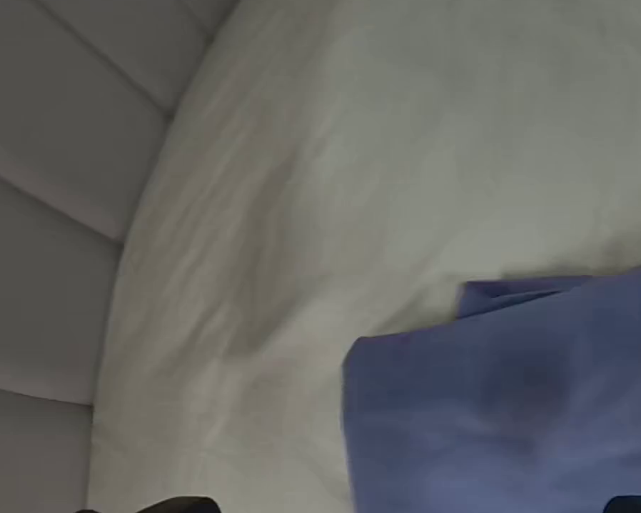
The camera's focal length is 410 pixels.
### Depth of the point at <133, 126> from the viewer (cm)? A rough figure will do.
Approximately 40 centimeters

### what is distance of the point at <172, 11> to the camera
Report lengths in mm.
Approximately 438 millimeters

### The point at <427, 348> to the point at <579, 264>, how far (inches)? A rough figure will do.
Approximately 3 inches

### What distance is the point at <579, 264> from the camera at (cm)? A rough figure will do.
Approximately 17 centimeters

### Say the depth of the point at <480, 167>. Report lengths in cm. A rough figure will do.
Approximately 21 centimeters

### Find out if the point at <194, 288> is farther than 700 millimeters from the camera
No

